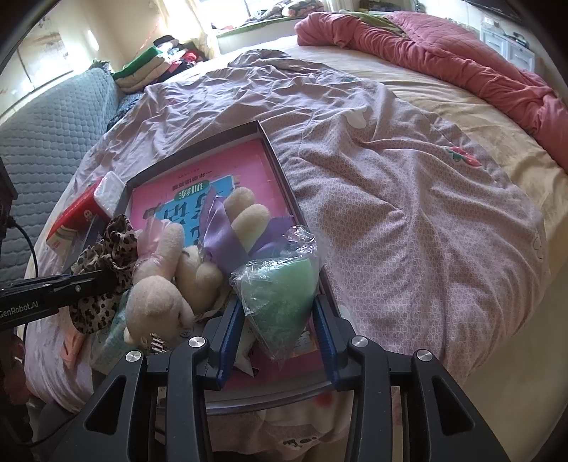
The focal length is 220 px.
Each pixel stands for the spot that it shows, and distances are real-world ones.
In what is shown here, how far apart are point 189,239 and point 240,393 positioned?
0.496 feet

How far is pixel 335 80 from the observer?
0.370m

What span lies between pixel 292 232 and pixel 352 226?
7.6 centimetres

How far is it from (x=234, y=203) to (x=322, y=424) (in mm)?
171

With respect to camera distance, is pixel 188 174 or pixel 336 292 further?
pixel 188 174

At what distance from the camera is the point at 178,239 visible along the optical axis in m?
0.131

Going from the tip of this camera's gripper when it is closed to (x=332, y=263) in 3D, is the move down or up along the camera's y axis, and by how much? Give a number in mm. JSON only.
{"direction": "up", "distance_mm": 21}

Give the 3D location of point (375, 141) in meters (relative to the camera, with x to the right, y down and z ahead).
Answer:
(0.114, -0.122, 0.223)

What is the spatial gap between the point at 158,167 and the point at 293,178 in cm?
20.4

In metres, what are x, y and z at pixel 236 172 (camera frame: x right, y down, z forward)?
(-0.052, -0.085, 0.250)

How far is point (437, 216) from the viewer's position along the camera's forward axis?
16.1 centimetres

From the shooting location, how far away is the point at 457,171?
0.555 ft

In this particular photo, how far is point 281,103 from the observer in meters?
0.350

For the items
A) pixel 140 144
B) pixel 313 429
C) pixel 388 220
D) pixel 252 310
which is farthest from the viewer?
pixel 140 144

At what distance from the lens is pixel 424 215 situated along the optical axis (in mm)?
147

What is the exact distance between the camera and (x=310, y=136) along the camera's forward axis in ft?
0.817

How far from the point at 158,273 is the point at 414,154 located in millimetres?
248

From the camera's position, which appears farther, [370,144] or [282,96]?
[282,96]

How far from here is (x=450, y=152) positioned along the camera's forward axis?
0.578 ft

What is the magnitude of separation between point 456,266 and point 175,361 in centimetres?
19.6

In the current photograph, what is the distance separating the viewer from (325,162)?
212 mm

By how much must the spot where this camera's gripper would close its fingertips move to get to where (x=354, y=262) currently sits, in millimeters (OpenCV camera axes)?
(56, -22, 33)

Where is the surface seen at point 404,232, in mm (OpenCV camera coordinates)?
(101, -9, 158)

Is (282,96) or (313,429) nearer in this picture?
(313,429)

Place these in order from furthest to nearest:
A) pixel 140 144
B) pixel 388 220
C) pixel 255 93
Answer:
pixel 140 144 > pixel 255 93 > pixel 388 220

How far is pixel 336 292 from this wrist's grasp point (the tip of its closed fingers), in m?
0.047

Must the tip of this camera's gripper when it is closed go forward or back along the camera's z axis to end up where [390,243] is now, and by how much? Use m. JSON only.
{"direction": "forward", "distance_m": 0.029}
